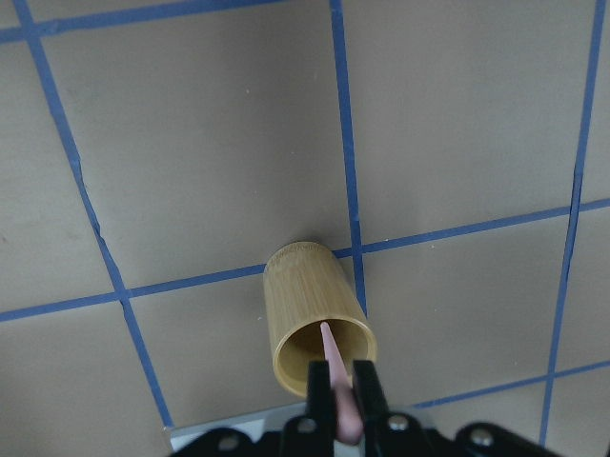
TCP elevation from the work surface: 27 centimetres.
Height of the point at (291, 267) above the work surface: 4 centimetres.
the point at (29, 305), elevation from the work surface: 0 centimetres.
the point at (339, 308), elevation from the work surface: 12 centimetres.
